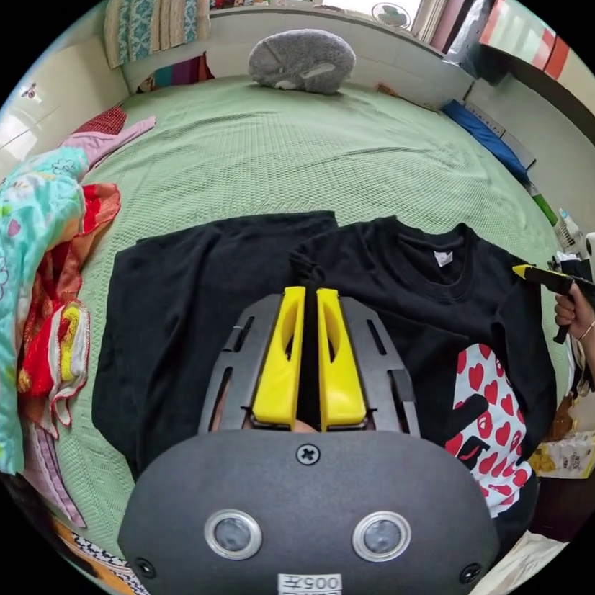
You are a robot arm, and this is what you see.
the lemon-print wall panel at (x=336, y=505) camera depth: not in this picture
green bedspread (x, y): (x=287, y=152)
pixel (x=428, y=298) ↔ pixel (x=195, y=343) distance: 28.7 cm
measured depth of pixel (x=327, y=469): 4.2 cm
